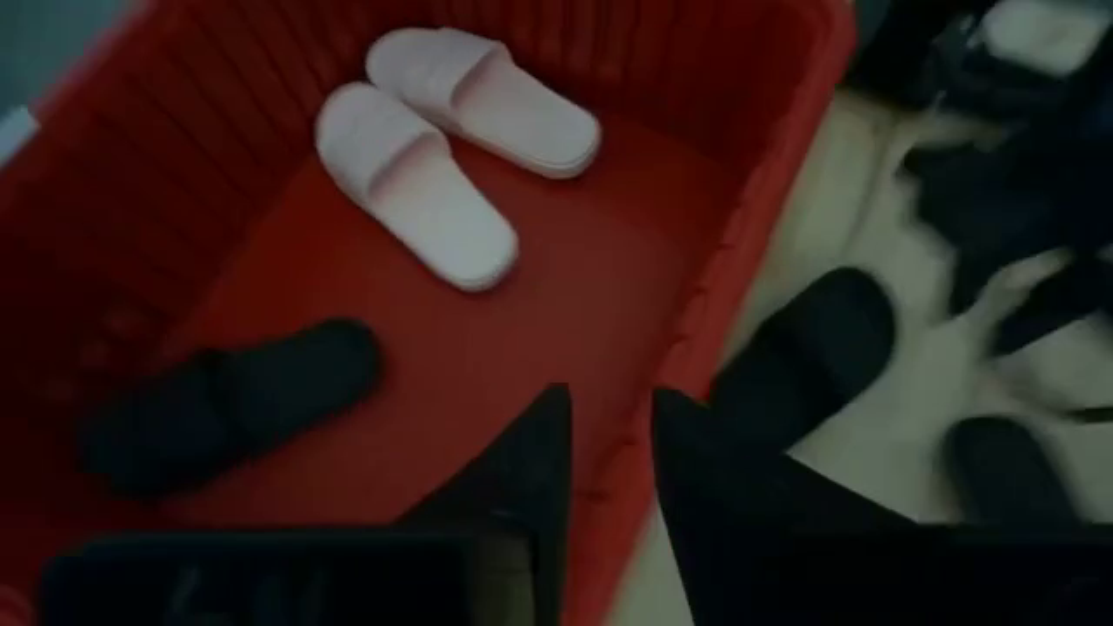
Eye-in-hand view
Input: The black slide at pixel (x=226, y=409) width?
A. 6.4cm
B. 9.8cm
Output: B
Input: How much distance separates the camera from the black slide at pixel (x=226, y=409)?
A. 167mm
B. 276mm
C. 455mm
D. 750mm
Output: C
